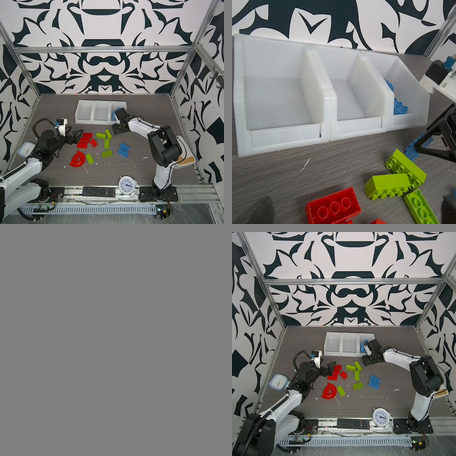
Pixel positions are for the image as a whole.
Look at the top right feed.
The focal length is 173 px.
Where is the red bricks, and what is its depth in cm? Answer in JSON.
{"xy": [332, 210], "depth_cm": 22.1}
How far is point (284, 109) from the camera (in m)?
0.313
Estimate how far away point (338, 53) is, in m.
0.375
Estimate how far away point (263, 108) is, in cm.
29.9
